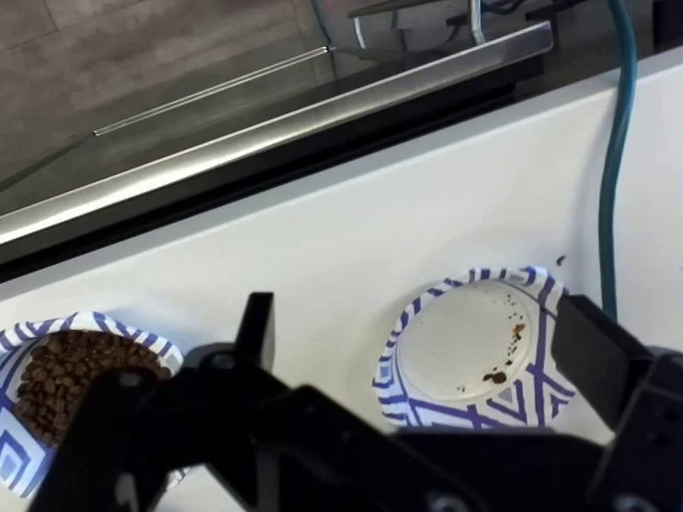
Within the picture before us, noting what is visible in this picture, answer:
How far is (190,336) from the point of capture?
0.35 metres

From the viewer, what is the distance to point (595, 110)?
12.80 inches

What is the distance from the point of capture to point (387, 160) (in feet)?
1.07

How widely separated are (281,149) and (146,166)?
0.10 metres

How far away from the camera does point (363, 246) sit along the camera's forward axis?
339 mm

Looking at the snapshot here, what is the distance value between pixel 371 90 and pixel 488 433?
0.949ft

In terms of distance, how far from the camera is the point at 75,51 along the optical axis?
40.97 inches

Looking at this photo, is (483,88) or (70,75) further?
(70,75)

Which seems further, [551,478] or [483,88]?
[483,88]

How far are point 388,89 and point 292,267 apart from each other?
13.4 cm

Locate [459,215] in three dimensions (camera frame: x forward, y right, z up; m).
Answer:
(0.341, 0.075, 0.026)

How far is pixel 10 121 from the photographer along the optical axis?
107.5cm

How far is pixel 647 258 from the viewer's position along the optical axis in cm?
37.6

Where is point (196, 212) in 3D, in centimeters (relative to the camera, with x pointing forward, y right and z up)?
(36.3, -10.2, 3.1)

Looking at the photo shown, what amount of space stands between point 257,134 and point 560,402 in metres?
0.28

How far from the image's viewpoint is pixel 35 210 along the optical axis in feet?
1.15

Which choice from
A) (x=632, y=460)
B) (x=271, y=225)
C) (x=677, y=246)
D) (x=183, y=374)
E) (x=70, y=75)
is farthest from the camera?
(x=70, y=75)
